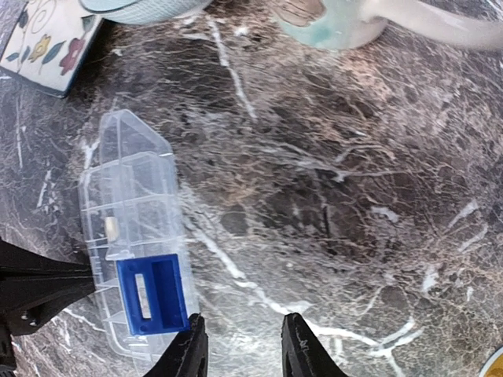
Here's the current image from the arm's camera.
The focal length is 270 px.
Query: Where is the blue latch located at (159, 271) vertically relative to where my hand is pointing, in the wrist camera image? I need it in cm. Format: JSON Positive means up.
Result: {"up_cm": 2.5}
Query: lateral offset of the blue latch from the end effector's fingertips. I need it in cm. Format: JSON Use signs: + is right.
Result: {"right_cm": -2.9}
